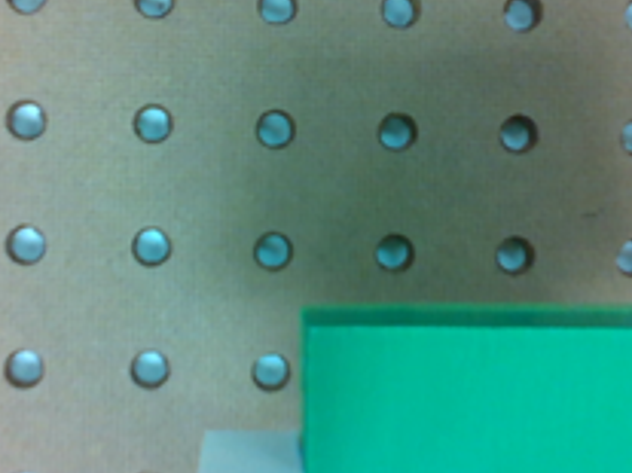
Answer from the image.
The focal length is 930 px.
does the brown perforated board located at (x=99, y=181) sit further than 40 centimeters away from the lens no
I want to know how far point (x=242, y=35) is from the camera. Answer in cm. 19.0 centimeters
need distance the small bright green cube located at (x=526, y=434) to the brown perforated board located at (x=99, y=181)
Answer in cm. 10.3 centimeters
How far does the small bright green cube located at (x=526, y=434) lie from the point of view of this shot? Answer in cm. 12.7 centimeters
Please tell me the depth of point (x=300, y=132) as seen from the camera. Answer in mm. 192 millimeters
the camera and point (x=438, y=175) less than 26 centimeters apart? yes
